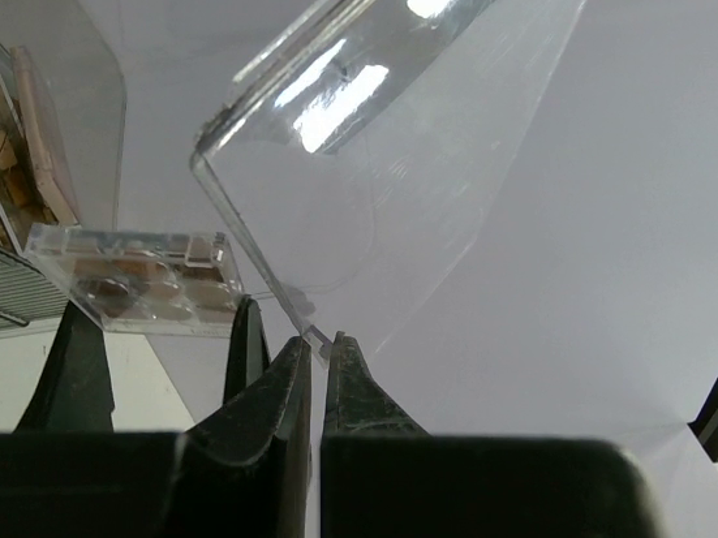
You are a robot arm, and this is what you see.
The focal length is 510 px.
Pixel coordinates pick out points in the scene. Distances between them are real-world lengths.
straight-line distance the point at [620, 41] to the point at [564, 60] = 0.06 meters.
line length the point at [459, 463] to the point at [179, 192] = 0.60 meters.
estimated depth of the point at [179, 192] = 0.58 meters.
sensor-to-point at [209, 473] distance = 0.04 meters.
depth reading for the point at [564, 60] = 0.53 meters.
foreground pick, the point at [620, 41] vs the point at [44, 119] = The point at [44, 119].
